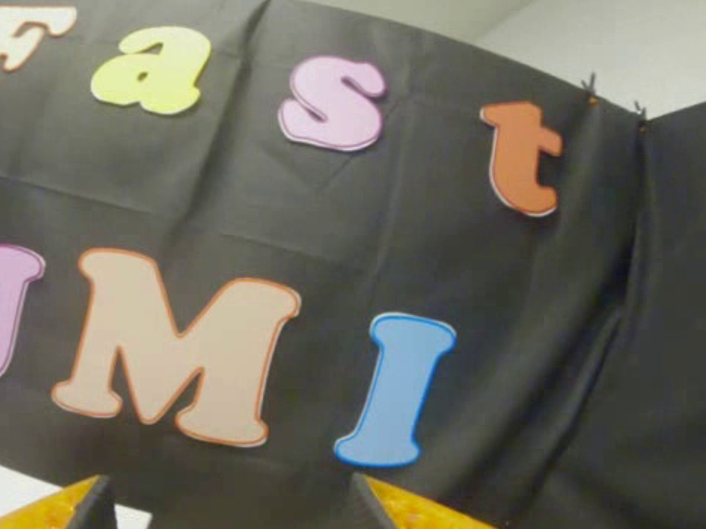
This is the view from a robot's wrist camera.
So how far away from us is the surface at (202, 300) in this picture? Use inches.
30.3 in
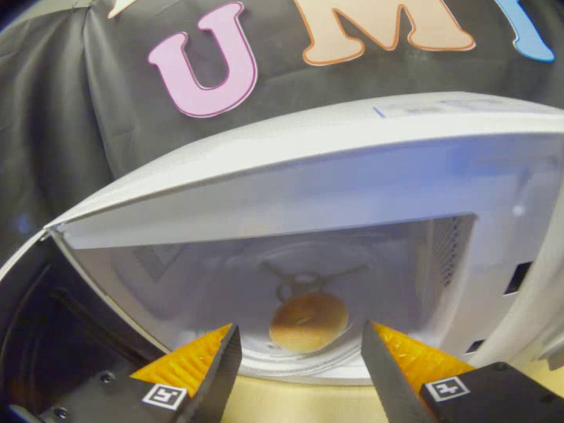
So how far away from us is the bun at (309, 320) in this picture? Use inches.
8.6 in
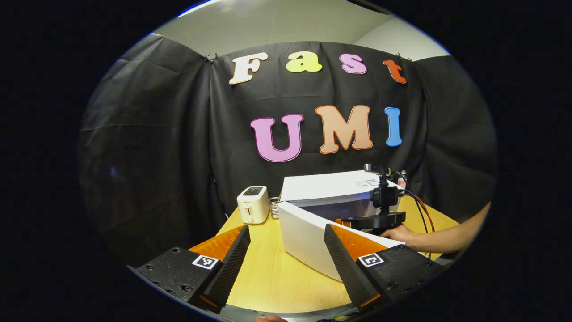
So how far away from us is the door at (313, 237) in this picture? Use inches.
10.5 in
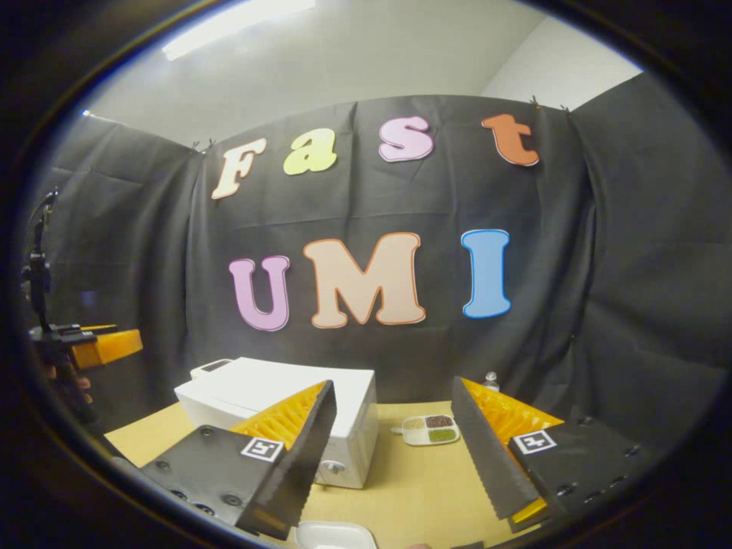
So how far away from us is the surface at (411, 443) in this picture? Use inches.
19.3 in
